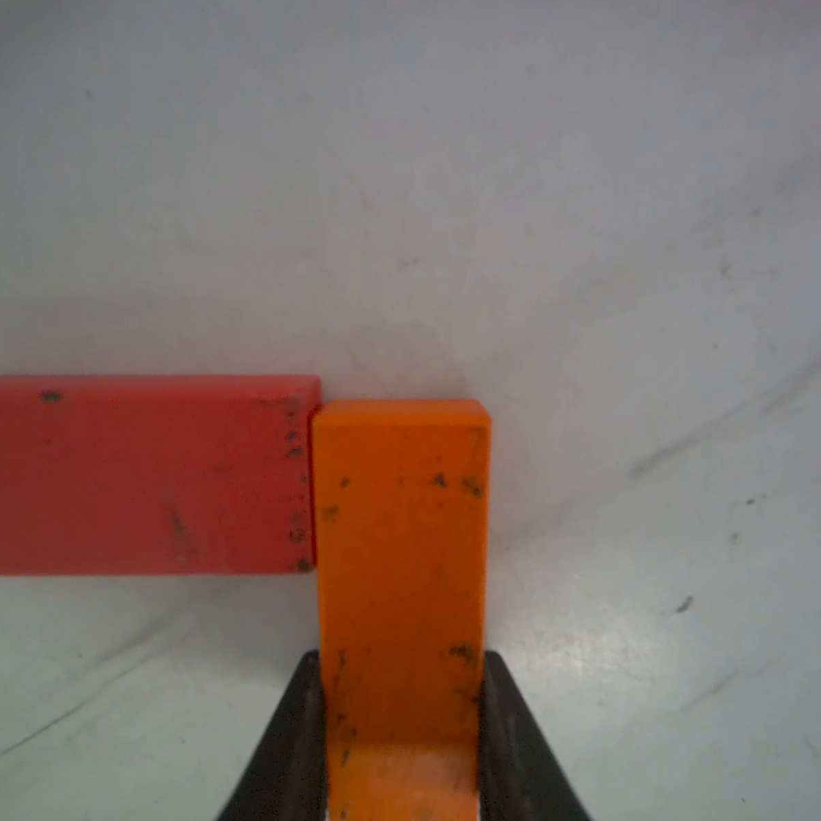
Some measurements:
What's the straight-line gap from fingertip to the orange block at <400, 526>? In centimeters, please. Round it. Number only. 4
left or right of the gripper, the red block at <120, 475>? left
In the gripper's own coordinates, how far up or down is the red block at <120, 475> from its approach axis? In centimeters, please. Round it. up 5
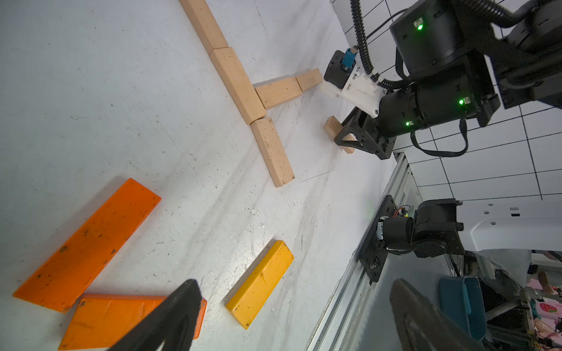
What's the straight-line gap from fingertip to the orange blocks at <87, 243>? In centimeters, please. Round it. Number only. 15
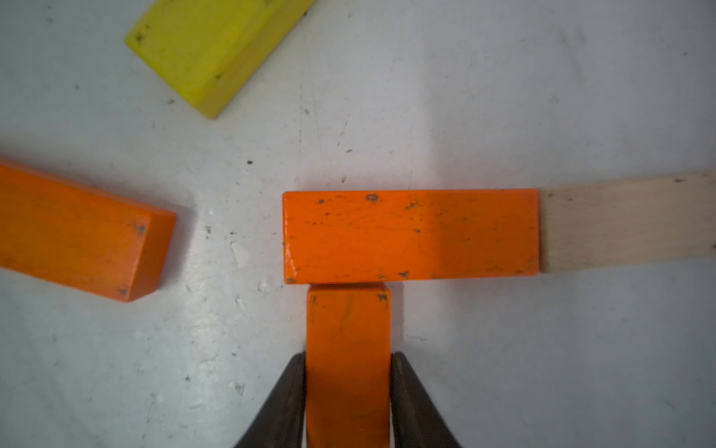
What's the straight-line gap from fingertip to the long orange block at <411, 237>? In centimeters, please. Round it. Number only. 5
